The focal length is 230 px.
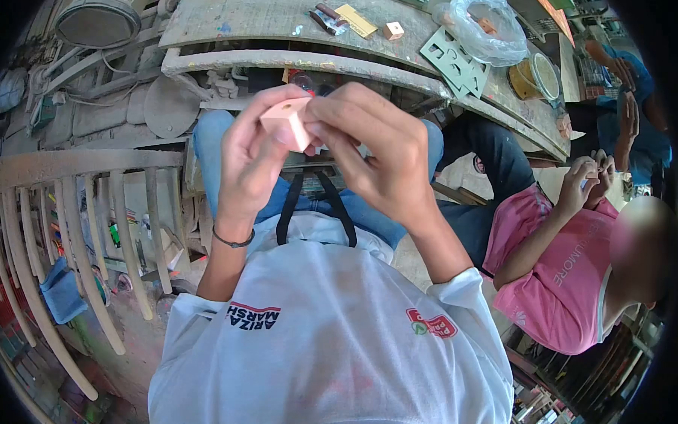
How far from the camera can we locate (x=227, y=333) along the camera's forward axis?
0.589 feet

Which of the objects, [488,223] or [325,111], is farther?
[488,223]

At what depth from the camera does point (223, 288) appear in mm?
260

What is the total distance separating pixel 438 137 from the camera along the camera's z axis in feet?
1.547

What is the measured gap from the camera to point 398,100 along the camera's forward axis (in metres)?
0.718

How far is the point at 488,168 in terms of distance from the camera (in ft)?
2.063

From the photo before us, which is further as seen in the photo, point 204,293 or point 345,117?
point 204,293

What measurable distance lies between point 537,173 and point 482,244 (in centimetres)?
138.8

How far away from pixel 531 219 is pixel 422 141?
0.603 metres

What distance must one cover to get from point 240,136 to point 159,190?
24.96 inches

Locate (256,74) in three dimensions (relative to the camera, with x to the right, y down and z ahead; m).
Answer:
(-0.227, -0.392, 0.542)

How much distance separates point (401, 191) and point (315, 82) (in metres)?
0.655

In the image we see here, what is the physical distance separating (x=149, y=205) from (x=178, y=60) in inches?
15.18

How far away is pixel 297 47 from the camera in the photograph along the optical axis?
57.9 cm

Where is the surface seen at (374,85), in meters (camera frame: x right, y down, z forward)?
(0.126, -0.430, 0.703)

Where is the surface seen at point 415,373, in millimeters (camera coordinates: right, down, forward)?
(67, 134, 152)

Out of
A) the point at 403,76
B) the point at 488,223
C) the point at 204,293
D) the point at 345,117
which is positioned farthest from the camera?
the point at 488,223

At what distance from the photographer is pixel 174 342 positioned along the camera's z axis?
0.185m

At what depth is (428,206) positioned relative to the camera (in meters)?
0.185

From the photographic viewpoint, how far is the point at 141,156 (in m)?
0.386

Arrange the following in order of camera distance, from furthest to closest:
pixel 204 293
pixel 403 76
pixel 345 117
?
1. pixel 403 76
2. pixel 204 293
3. pixel 345 117

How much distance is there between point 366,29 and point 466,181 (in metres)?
1.061

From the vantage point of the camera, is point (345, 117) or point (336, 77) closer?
point (345, 117)
